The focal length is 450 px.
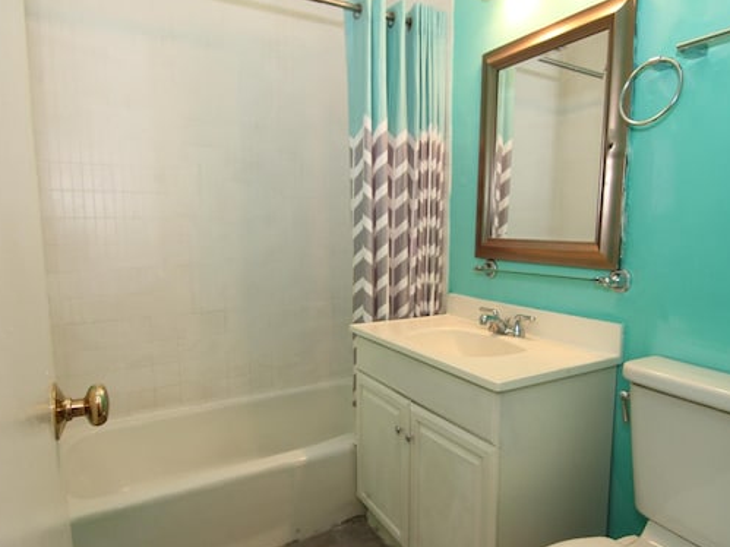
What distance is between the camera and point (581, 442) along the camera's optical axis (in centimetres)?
129

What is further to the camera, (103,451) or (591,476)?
(103,451)

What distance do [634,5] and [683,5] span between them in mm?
135

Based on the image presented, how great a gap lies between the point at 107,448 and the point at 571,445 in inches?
73.7

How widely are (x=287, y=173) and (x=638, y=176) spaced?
5.31ft

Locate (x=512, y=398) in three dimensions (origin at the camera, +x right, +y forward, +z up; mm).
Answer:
(384, 1155, -324)

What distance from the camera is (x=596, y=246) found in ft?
4.56

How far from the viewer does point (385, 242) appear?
72.1 inches

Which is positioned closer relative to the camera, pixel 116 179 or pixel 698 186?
pixel 698 186

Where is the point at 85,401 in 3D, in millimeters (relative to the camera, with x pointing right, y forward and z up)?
(-439, 719, -202)

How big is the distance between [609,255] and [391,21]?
1.25m

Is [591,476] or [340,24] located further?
[340,24]

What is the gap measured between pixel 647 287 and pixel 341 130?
67.8 inches

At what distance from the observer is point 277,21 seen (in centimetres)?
225

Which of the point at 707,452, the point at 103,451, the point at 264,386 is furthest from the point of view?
the point at 264,386

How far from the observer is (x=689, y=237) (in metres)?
1.18

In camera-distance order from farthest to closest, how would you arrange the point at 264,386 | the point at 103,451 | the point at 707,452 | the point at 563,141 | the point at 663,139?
the point at 264,386
the point at 103,451
the point at 563,141
the point at 663,139
the point at 707,452

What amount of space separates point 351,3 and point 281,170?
33.8 inches

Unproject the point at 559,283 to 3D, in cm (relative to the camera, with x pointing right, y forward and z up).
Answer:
(67, 154, -3)

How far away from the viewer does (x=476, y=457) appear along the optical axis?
1.21 metres

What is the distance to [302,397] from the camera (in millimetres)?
2461

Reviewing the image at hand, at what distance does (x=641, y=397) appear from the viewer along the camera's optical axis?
112 centimetres

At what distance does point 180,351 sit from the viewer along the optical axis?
219 cm
